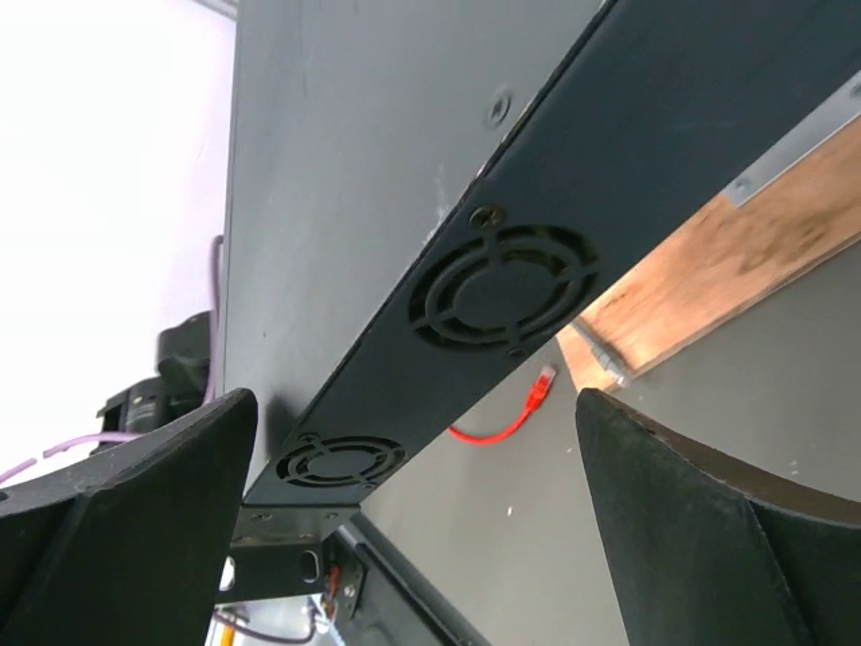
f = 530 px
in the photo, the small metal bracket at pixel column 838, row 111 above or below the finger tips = above
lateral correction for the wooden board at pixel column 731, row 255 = right
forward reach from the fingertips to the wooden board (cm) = 18
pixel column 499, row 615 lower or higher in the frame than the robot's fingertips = lower
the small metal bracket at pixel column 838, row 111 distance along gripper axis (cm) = 22
